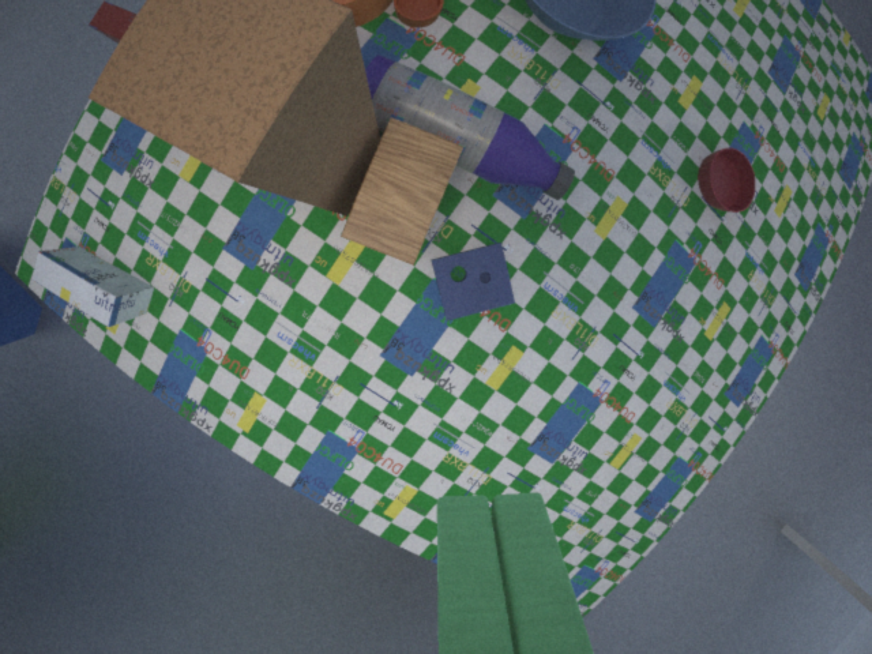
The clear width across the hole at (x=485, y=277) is 1 cm.
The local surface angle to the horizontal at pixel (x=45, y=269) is 0°.
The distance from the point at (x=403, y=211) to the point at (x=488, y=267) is 13 cm.
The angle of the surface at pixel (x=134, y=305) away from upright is 0°.
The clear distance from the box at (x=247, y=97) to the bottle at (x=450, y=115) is 1 cm.
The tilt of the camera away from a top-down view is 13°.
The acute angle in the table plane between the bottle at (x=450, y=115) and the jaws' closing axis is 26°.
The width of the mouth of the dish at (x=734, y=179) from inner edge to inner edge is 6 cm.
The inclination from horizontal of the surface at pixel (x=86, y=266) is 90°.
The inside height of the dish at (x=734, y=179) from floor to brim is 2 cm.
